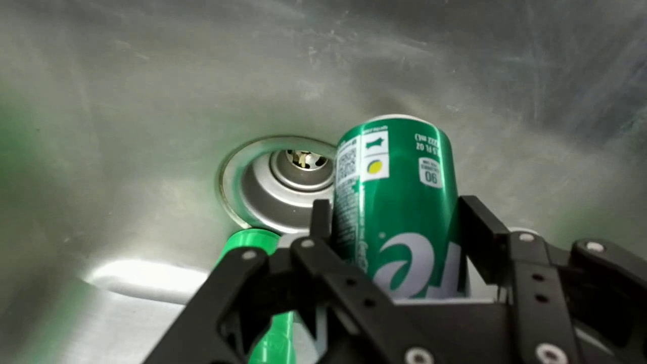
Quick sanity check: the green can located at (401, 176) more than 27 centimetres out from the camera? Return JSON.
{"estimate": false}
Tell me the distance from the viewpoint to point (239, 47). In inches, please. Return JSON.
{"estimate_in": 7.3}
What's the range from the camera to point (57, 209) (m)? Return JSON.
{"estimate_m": 0.260}
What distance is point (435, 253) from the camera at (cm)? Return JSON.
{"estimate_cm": 13.3}
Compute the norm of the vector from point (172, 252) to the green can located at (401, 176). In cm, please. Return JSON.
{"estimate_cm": 23.9}
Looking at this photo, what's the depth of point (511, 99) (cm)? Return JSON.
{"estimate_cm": 19.9}
